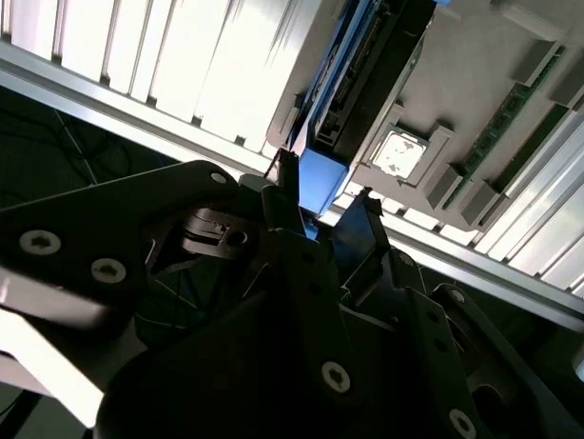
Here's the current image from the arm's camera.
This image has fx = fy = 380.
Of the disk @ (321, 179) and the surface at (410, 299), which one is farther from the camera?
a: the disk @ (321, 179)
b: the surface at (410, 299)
a
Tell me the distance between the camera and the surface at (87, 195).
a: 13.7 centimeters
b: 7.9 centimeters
b
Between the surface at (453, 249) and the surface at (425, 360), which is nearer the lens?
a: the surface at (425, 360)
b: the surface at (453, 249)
a
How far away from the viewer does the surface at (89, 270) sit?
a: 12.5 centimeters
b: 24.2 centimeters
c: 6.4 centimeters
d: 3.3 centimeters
c
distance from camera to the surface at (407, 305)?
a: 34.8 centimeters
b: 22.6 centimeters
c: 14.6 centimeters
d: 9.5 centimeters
d
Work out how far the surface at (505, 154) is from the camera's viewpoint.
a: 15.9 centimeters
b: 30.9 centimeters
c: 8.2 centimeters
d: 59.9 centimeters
b
